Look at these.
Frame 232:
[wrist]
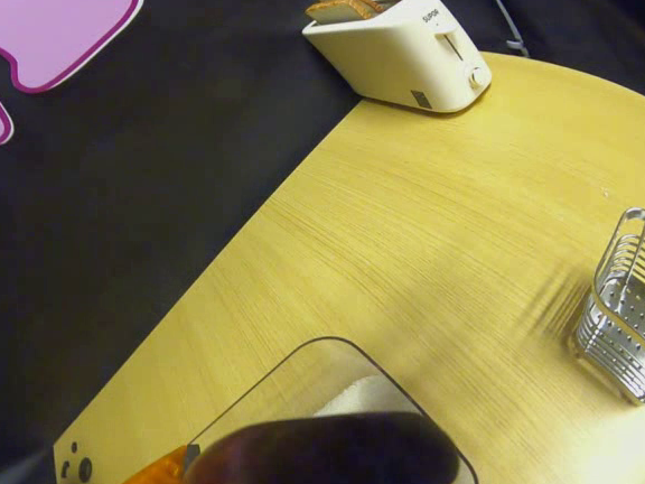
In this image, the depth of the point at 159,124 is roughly 34.5 cm.
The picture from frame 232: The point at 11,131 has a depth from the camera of 22.1 cm.
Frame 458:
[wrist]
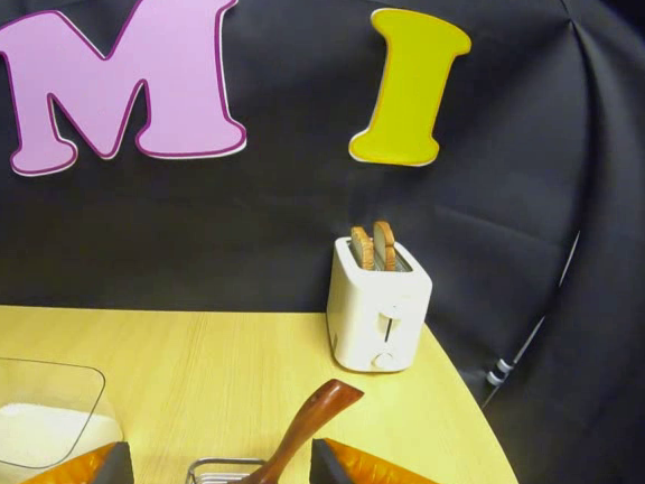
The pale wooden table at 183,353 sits 51.2 cm from the camera.
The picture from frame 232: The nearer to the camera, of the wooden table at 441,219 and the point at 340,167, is the wooden table at 441,219.
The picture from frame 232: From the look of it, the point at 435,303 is 31.7 cm from the camera.
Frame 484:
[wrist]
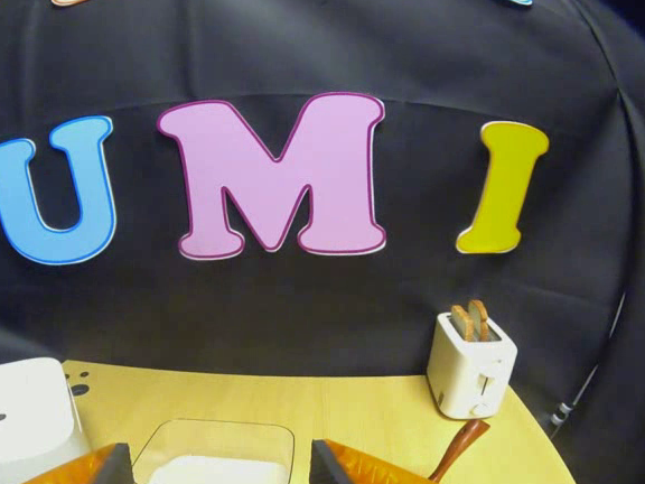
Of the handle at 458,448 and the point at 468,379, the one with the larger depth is the point at 468,379.
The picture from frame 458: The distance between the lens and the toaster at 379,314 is 47.0 cm.
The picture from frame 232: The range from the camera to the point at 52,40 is 20.6 cm.
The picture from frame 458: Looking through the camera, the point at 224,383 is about 45.6 cm away.
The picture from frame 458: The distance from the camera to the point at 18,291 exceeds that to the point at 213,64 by 12.2 cm.
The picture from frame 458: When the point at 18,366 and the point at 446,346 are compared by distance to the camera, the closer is the point at 18,366.
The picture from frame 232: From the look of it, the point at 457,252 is 33.4 cm from the camera.
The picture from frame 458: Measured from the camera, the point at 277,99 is 45.9 cm away.
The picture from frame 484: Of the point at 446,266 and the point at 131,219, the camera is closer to the point at 131,219.
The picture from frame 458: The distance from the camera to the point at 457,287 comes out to 64.6 cm.
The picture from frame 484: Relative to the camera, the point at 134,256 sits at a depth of 60.3 cm.
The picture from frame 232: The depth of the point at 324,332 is 36.1 cm.
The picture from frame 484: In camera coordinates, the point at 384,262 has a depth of 66.4 cm.
